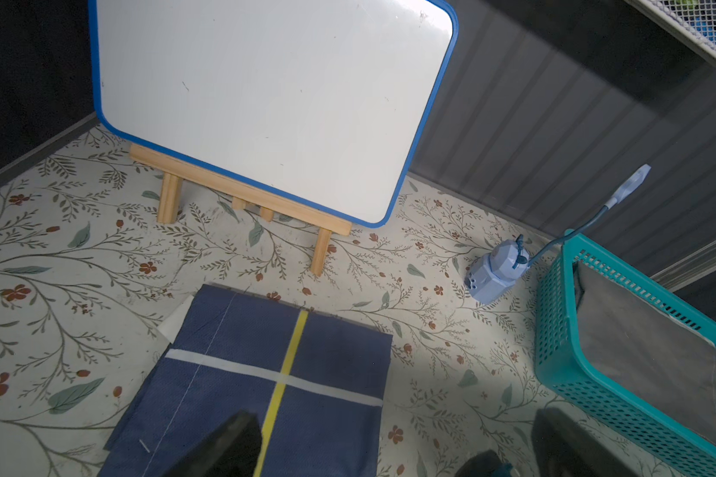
Q1. In the image, to point at the wooden easel, up or down for the end effector?
A1. up

Q2. By how much should the gripper move forward to bring its tips level with the wooden easel (millimeters)? Leave out the unit.
A2. 241

Q3. How far left or right of the fingertips is the wooden easel (millimeters)? Leave out the unit. Count right as positive.
A3. -219

